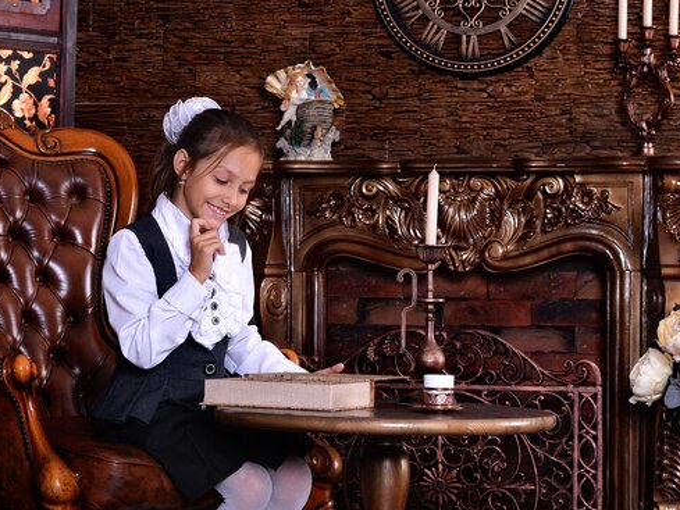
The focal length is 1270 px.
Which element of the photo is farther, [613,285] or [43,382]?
[613,285]

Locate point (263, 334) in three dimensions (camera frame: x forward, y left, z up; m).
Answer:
(4.21, 0.25, -0.26)

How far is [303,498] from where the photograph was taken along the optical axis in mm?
2688

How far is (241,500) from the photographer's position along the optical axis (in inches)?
101

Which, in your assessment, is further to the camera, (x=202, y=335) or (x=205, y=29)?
(x=205, y=29)

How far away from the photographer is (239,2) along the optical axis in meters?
4.59

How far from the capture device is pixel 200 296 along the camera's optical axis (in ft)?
8.69

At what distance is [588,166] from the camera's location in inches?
155

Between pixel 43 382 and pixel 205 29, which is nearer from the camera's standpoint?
pixel 43 382

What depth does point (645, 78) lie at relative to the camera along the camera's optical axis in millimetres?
4289

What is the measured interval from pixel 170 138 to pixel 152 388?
0.64 meters

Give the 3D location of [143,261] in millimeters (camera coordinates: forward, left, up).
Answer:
(2764, 427, -15)

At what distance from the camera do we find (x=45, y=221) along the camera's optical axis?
335 cm

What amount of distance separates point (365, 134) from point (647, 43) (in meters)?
1.01

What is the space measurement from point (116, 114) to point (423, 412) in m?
2.63

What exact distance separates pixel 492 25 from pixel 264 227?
105 centimetres

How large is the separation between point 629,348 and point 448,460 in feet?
2.29

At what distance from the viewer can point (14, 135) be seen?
340 cm

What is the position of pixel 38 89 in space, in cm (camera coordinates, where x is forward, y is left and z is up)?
(457, 109, 60)

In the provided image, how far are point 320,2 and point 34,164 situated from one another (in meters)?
1.51

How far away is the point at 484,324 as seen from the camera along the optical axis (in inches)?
163
